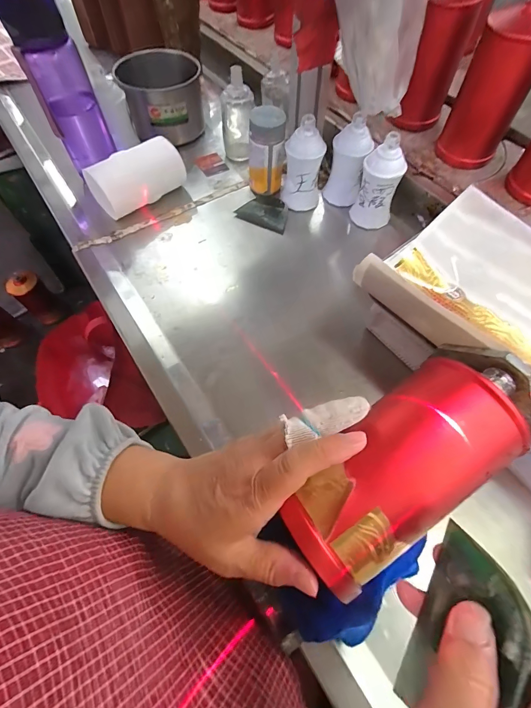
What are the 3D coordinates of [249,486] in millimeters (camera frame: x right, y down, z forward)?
(-10, 84, 211)

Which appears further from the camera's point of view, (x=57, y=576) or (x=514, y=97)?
(x=514, y=97)

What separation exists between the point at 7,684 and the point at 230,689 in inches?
6.26

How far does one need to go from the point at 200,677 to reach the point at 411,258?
1.376 ft

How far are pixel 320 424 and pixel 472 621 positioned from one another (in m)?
0.12

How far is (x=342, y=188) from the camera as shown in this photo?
0.50 meters

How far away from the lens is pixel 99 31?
0.82 meters

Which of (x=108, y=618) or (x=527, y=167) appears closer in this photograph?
(x=108, y=618)

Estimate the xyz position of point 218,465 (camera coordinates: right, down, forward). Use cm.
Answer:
(-3.4, 8.0, 23.8)

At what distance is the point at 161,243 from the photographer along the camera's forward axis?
1.615 ft

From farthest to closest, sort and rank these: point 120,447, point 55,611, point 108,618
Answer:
1. point 120,447
2. point 108,618
3. point 55,611

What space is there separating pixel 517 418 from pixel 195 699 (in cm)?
27.2

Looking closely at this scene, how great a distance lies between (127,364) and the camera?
0.70m

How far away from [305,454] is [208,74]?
35.35 inches

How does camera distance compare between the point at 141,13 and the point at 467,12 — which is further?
the point at 141,13

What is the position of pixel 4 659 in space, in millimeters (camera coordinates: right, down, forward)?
(-107, 125, 138)

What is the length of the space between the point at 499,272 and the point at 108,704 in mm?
496

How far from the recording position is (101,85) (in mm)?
497

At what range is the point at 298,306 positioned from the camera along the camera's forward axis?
57.1 cm

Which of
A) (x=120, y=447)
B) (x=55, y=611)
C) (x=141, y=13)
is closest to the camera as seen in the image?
(x=55, y=611)

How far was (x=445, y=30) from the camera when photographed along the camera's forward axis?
44.8cm

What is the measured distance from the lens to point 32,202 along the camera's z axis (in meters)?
1.33

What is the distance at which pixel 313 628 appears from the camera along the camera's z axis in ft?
0.79
